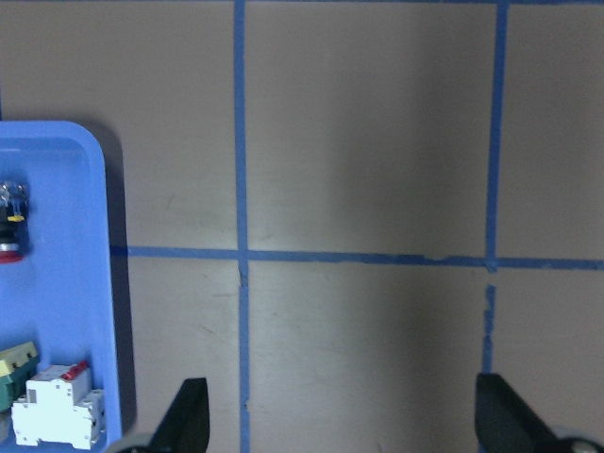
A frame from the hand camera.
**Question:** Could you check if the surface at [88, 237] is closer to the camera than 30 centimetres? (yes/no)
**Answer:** no

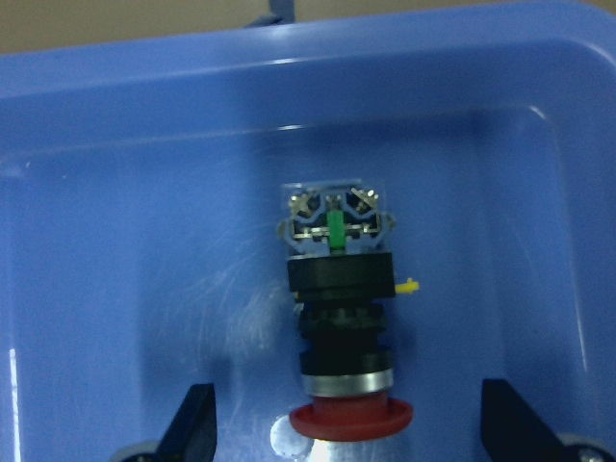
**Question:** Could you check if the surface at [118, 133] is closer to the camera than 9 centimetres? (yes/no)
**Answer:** no

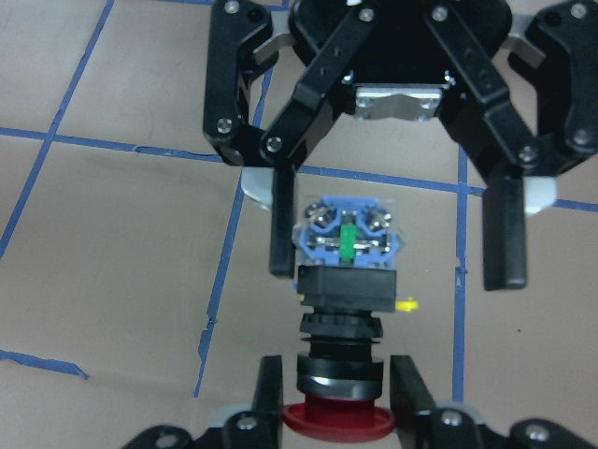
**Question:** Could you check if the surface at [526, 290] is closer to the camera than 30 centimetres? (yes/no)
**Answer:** no

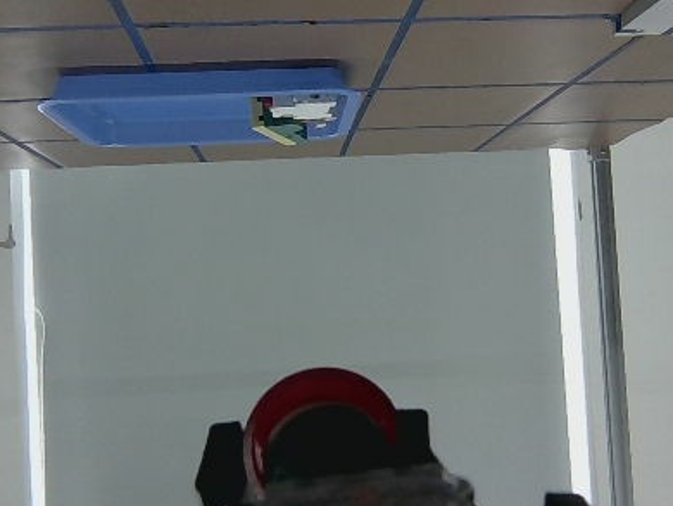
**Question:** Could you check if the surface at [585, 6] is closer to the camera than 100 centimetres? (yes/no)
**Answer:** yes

